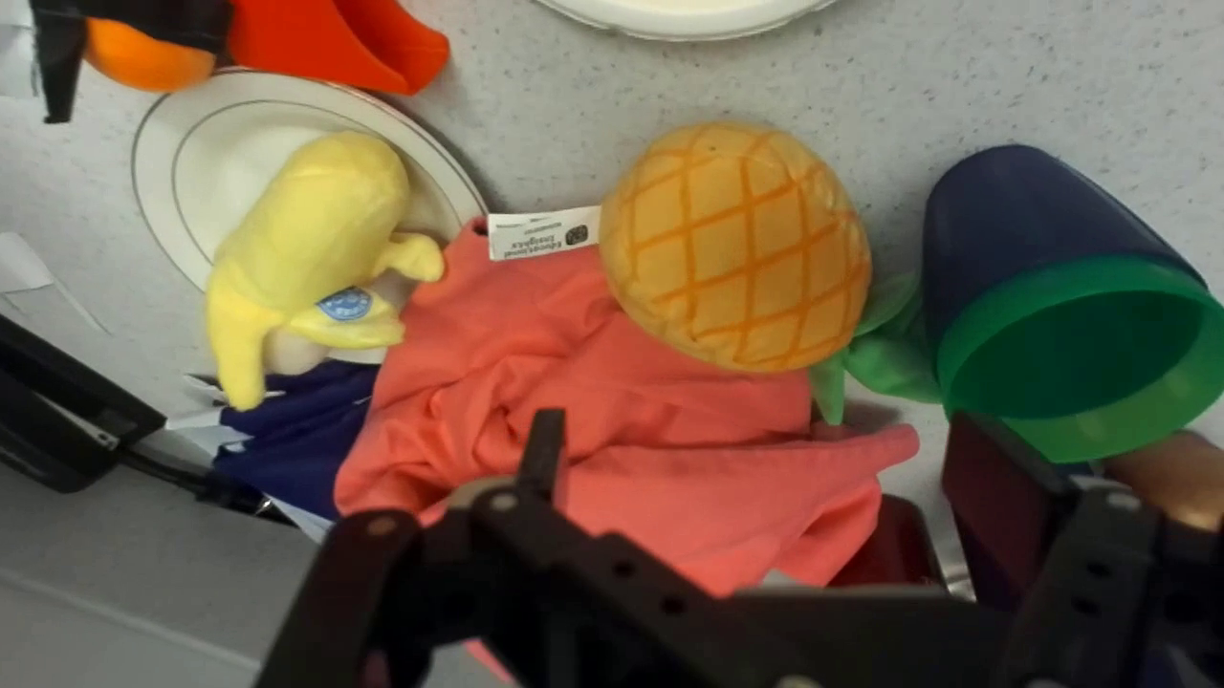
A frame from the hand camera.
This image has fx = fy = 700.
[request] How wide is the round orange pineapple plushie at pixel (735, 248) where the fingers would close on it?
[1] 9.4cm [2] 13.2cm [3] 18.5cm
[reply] [1] 9.4cm
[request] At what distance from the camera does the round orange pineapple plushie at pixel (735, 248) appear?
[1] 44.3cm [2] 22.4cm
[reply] [2] 22.4cm
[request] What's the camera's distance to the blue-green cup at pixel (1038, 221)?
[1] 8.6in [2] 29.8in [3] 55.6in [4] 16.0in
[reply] [1] 8.6in
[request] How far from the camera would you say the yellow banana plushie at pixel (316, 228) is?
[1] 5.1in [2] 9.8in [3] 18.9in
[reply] [2] 9.8in
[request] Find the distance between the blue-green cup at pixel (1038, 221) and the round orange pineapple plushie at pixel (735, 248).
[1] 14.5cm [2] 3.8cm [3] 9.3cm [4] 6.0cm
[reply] [3] 9.3cm
